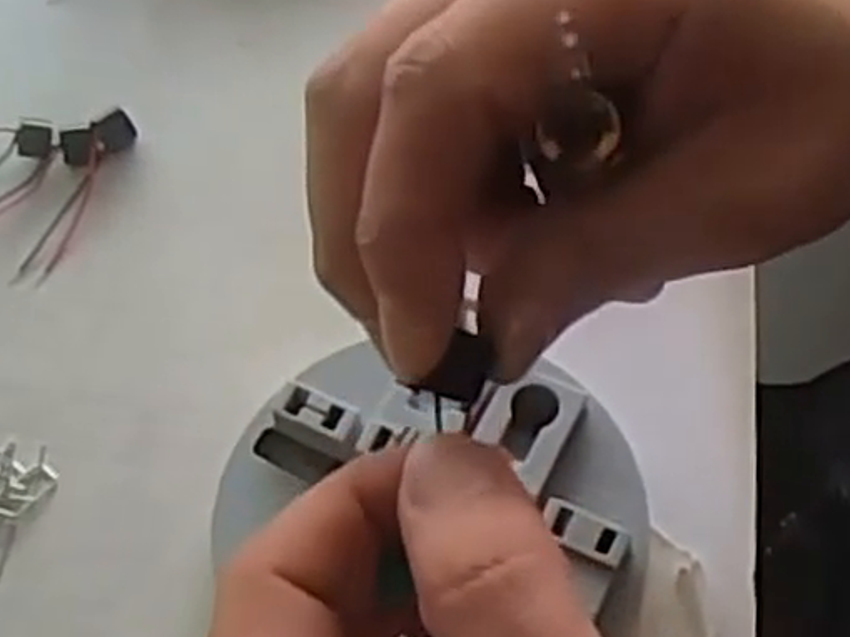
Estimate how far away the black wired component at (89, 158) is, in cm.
36.1
